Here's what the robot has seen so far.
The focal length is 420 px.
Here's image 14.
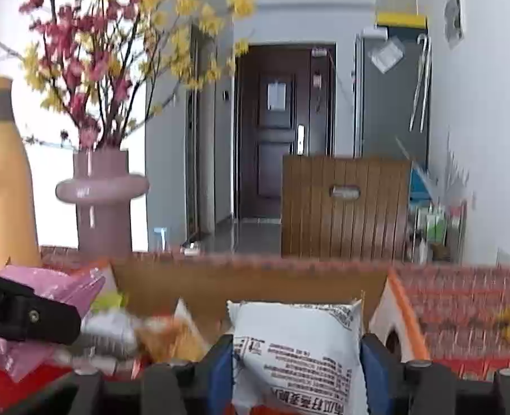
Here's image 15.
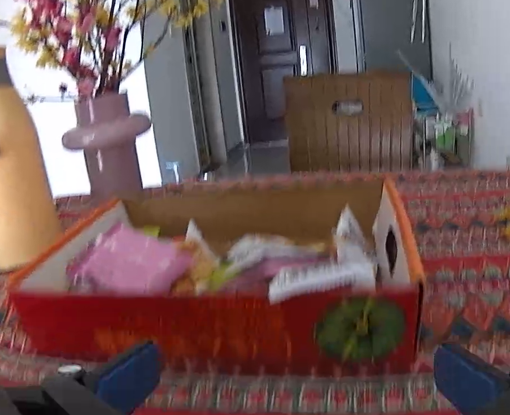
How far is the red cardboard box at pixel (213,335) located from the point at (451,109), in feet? ~8.1 feet
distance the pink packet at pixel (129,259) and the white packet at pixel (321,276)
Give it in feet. ~0.5 feet
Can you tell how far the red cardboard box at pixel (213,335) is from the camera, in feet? ~0.9 feet
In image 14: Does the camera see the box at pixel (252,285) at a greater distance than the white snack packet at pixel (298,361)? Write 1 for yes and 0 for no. 1
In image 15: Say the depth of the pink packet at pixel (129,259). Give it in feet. ~1.1 feet
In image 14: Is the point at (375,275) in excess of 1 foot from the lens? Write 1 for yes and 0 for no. 1
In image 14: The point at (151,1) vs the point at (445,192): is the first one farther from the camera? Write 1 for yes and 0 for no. 0
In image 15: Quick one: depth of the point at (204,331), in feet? ~0.9 feet
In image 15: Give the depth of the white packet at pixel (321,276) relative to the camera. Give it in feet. ~0.8 feet
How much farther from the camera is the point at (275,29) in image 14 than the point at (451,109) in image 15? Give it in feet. 7.4 feet
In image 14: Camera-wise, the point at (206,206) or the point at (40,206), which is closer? the point at (40,206)
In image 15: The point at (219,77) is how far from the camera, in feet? ~13.7 feet
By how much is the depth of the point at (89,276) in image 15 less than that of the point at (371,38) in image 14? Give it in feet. 8.5 feet
